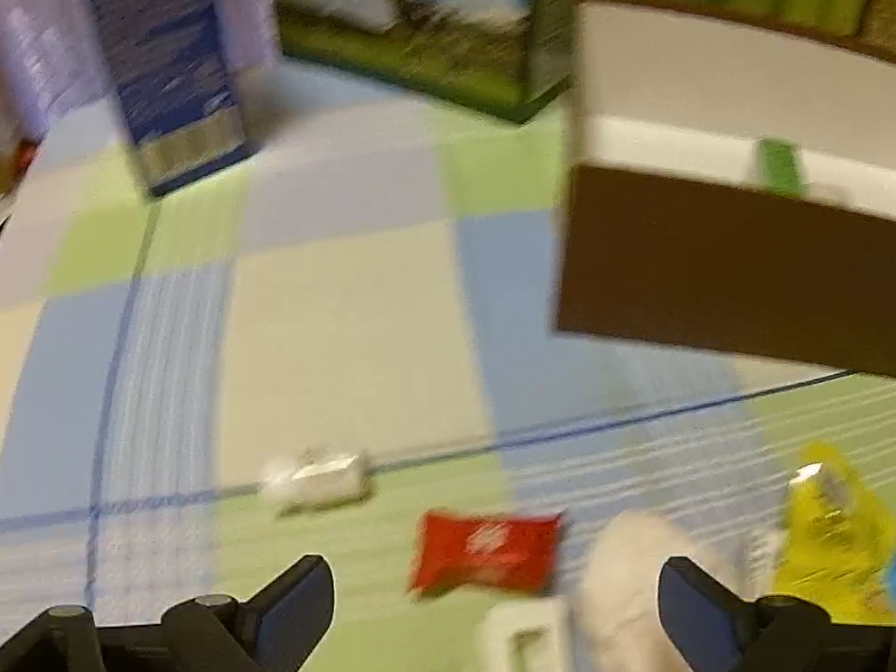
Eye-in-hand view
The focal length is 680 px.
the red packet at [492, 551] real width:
3.1cm.
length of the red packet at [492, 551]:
6.2cm.
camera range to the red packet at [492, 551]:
28.2cm.
